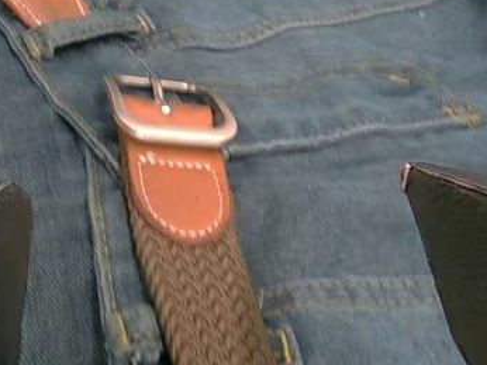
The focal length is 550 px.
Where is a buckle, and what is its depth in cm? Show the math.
Position in the image: (165, 134)
Endpoints: (111, 105), (234, 119)
Apparent size = sqrt((234 - 111)**2 + (119 - 105)**2) = 124 px
Physical size ~ 4.2 cm
Depth = focal length * physical size / apparent size = 550 * 4.2 / 124 = 18.6 cm
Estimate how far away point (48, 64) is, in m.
0.204
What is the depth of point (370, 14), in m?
0.282
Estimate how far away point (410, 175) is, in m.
0.102
